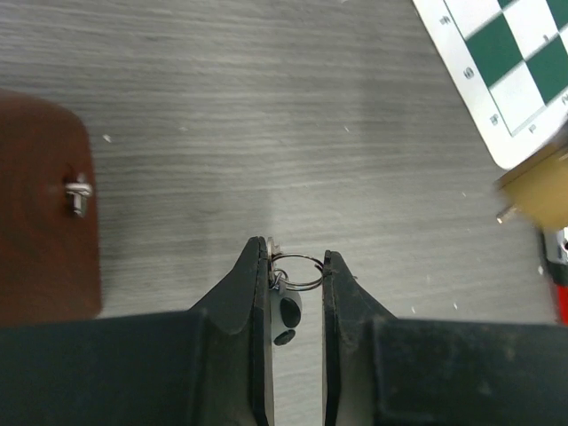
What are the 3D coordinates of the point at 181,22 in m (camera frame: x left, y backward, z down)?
(0.052, -0.199, -0.097)

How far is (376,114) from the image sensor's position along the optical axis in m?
0.231

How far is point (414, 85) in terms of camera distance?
235 millimetres

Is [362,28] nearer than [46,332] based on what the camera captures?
No

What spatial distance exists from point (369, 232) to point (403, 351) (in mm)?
209

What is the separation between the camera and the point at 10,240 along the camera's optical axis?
0.124 meters

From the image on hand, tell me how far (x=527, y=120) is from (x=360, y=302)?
9.64 inches

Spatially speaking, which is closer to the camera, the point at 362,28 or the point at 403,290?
the point at 362,28

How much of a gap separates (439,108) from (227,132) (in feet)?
0.450

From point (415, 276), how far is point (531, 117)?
14.2 cm

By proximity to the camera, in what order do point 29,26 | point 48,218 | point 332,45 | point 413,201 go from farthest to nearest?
1. point 413,201
2. point 332,45
3. point 29,26
4. point 48,218

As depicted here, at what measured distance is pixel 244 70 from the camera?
0.209 meters

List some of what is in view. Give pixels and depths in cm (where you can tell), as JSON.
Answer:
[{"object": "screw", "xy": [77, 195], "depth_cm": 16.9}, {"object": "brown wooden block", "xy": [13, 195], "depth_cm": 12.6}, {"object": "key", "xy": [287, 311]}, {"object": "brass padlock", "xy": [557, 189], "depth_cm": 12.3}]

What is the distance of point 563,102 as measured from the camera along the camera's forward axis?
0.266 metres

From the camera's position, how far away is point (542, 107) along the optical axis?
262mm

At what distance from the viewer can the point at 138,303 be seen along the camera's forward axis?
8.19 inches

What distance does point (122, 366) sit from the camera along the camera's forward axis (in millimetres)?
33

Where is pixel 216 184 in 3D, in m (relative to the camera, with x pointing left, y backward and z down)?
(0.036, -0.212, -0.016)
